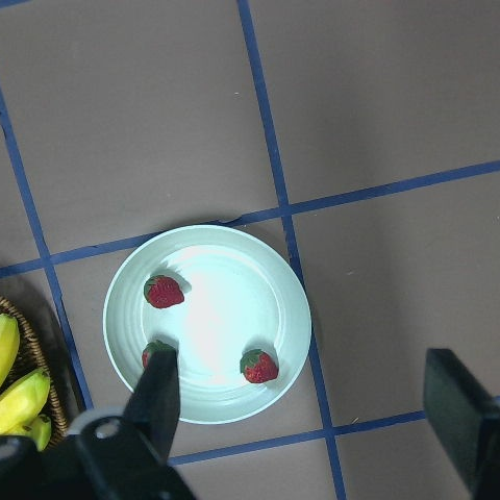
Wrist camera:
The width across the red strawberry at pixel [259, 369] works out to 1.2 in.
